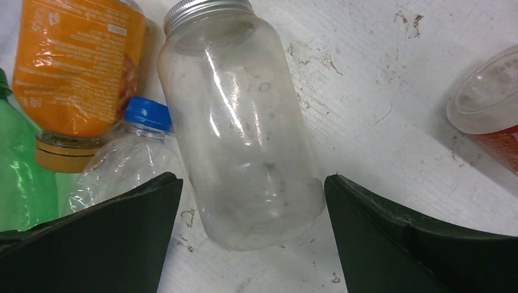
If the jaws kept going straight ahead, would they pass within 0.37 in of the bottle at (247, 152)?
no

